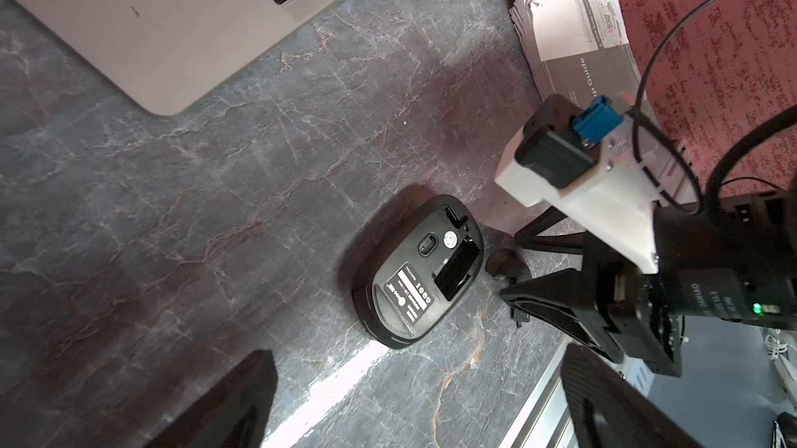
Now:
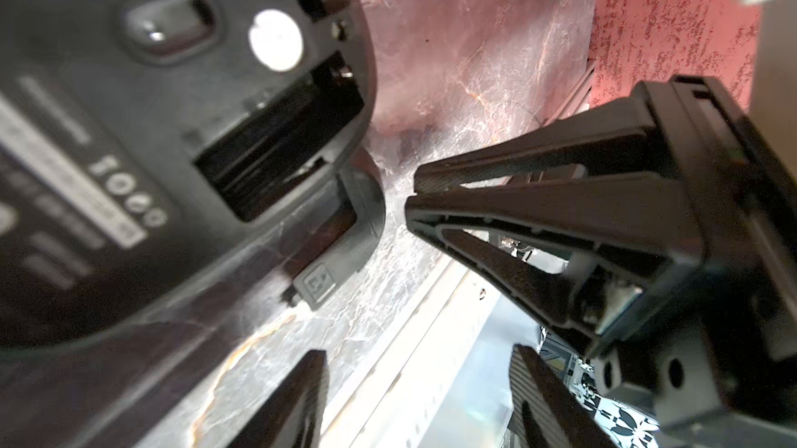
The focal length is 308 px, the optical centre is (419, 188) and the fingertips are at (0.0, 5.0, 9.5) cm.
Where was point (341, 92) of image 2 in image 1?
[471, 247]
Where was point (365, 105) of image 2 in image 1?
[480, 249]
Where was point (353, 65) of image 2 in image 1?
[472, 236]
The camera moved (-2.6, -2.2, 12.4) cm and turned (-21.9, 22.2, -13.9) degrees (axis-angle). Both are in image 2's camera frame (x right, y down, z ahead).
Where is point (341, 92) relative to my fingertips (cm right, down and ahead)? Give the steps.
Match in image 1: (471, 247)
Lens distortion: small, but non-square pixels can throw off triangulation
Estimated depth ≈ 7.8 cm
Right of the camera = (x - centre x) · depth / focal length = (341 - 419) · 7.8 / 308 = -2.0 cm
Down from the camera = (y - centre y) · depth / focal length = (92 - 188) · 7.8 / 308 = -2.4 cm
Offset = (right, down, depth) - fingertips = (-2.0, -2.4, 7.8) - (0.0, 5.0, 9.5) = (-2.0, -7.4, -1.7) cm
Is that point where the fingertips would close? no
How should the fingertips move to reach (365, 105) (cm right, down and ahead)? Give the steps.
Match in image 1: (480, 249)
Lens distortion: small, but non-square pixels can throw off triangulation
Estimated depth ≈ 8.2 cm
Right of the camera = (x - centre x) · depth / focal length = (365 - 419) · 8.2 / 308 = -1.4 cm
Down from the camera = (y - centre y) · depth / focal length = (105 - 188) · 8.2 / 308 = -2.2 cm
Offset = (right, down, depth) - fingertips = (-1.4, -2.2, 8.2) - (0.0, 5.0, 9.5) = (-1.4, -7.2, -1.3) cm
Is that point where the fingertips would close? no
